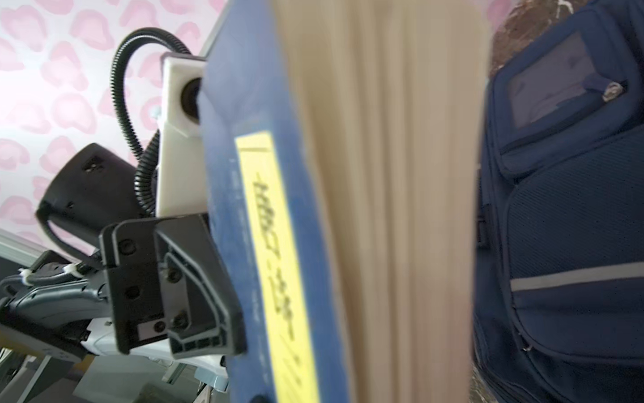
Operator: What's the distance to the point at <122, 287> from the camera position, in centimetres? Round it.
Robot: 14
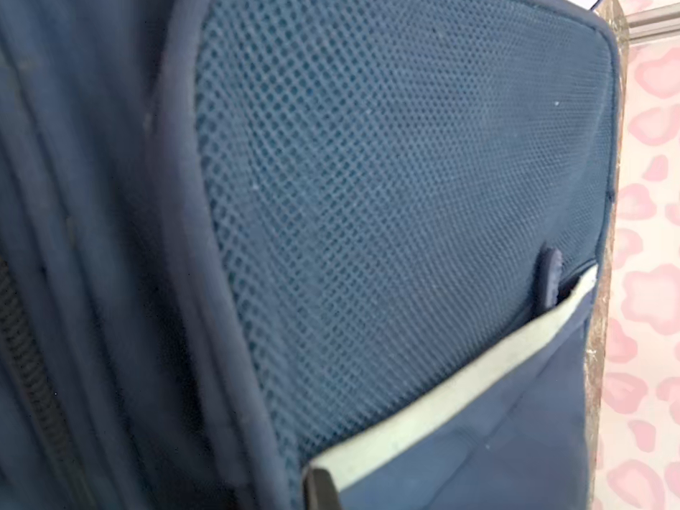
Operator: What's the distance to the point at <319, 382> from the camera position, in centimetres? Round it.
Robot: 9
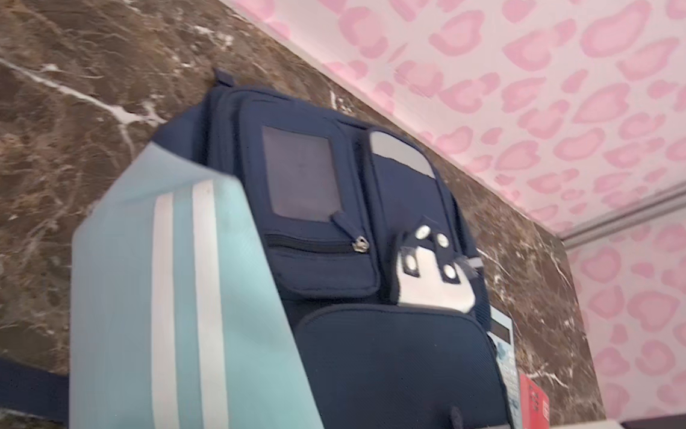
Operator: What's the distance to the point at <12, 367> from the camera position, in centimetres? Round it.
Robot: 21
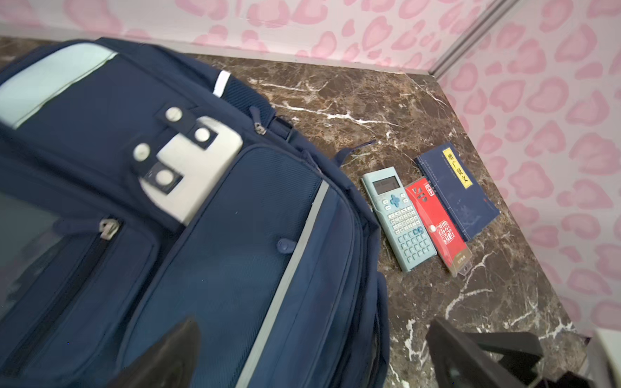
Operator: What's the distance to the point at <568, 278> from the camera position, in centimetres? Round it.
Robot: 56
